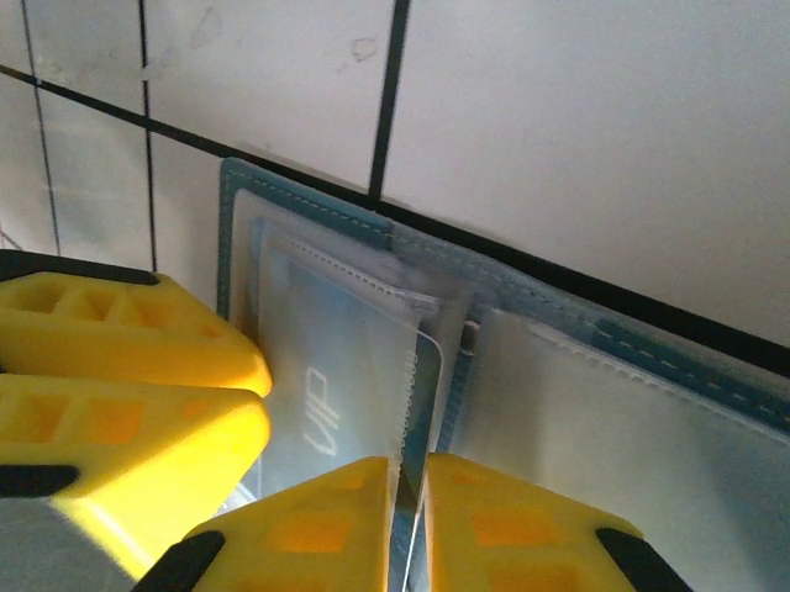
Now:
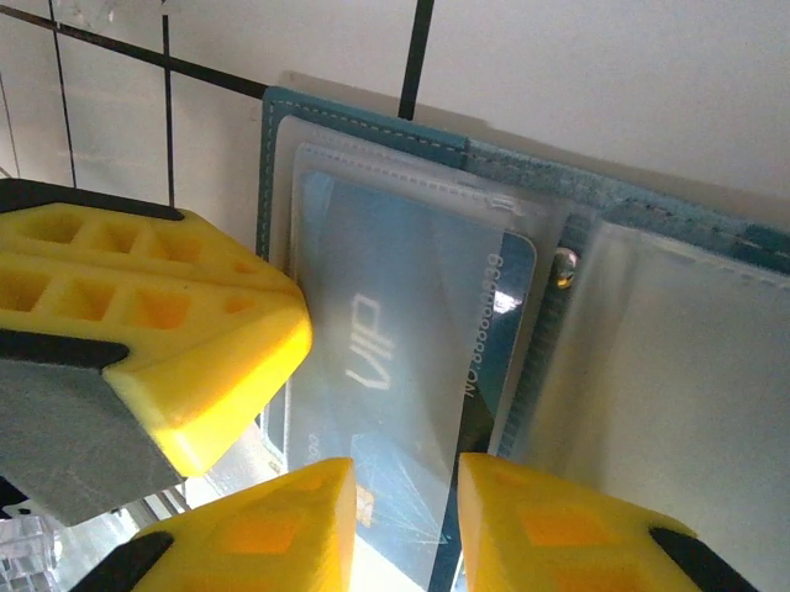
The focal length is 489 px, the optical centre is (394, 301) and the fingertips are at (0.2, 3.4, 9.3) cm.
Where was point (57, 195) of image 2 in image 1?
[43, 264]
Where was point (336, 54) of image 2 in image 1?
[306, 132]
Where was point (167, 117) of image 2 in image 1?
[148, 171]
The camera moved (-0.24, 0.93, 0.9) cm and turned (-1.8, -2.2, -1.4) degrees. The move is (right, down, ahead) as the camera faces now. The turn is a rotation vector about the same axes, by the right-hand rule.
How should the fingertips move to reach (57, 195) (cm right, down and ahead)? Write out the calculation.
In image 1: (43, 264)
Lens distortion: small
Without the rotation = (43, 264) rotated by (1.8, 2.2, 1.4) degrees = (71, 242)
Disparity in y = 242 - 195 = 47 px
Pixels from centre = 242 - 301 = -59 px
Depth = (focal length · move down - pixels from centre · move ahead) / disparity = (489 · 0.93 - (-59) · 0.9) / 47 = (454.77 - (-53.1)) / 47 = 507.87 / 47 = 10.8 cm
Right of the camera = (x - centre x) · depth / focal length = (57 - 394) · 10.8 / 489 = -7.4 cm
Down from the camera = (y - centre y) · depth / focal length = (195 - 301) · 10.8 / 489 = -2.3 cm
From the fingertips = (right, down, depth) - fingertips = (-7.4, -2.3, 10.8) - (0.2, 3.4, 9.3) = (-7.6, -5.7, 1.5) cm
Is that point where the fingertips would close? no
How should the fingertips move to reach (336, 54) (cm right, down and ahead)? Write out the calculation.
In image 1: (306, 132)
Lens distortion: small
Without the rotation = (306, 132) rotated by (1.8, 2.2, 1.4) degrees = (329, 114)
Disparity in y = 114 - 54 = 60 px
Pixels from centre = 114 - 301 = -187 px
Depth = (focal length · move down - pixels from centre · move ahead) / disparity = (489 · 0.93 - (-187) · 0.9) / 60 = (454.77 - (-168.3)) / 60 = 623.07 / 60 = 10.4 cm
Right of the camera = (x - centre x) · depth / focal length = (336 - 394) · 10.4 / 489 = -1.2 cm
Down from the camera = (y - centre y) · depth / focal length = (54 - 301) · 10.4 / 489 = -5.3 cm
From the fingertips = (right, down, depth) - fingertips = (-1.2, -5.3, 10.4) - (0.2, 3.4, 9.3) = (-1.4, -8.7, 1.1) cm
Is that point where the fingertips would close? no
